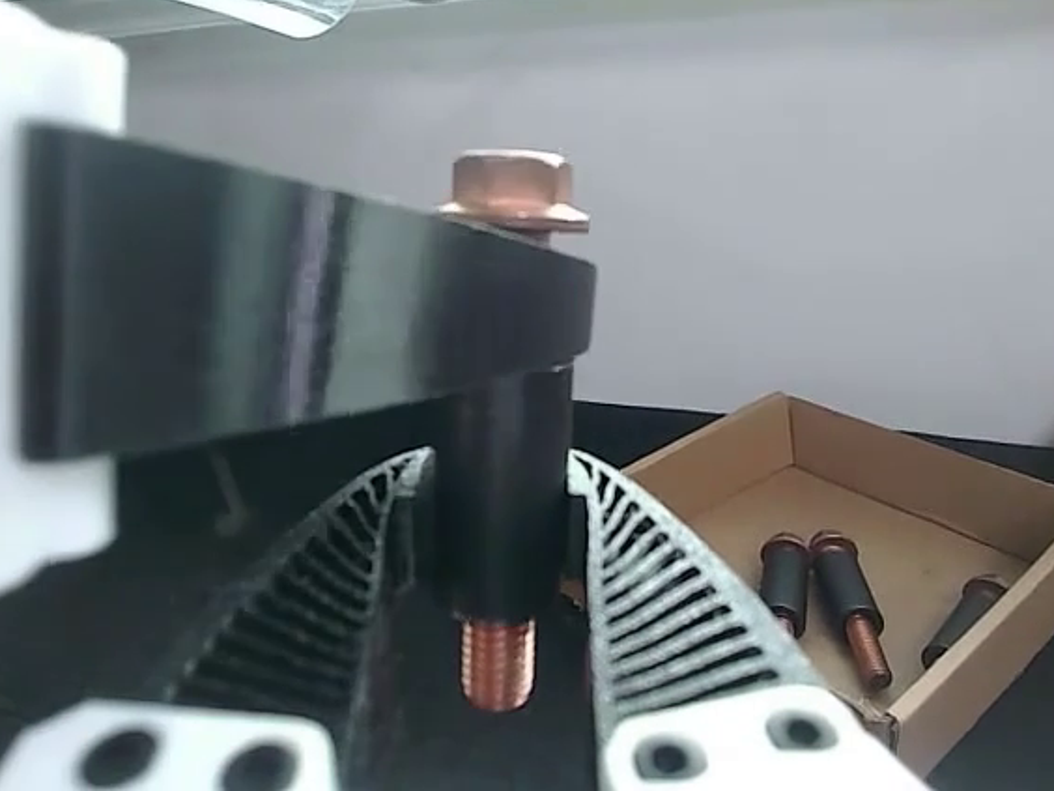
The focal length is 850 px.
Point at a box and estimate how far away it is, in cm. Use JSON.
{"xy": [937, 518], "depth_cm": 37.9}
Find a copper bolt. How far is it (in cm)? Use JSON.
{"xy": [498, 649], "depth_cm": 12.4}
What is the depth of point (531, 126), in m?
0.497
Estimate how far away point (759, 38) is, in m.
0.431
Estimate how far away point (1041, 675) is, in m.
0.302
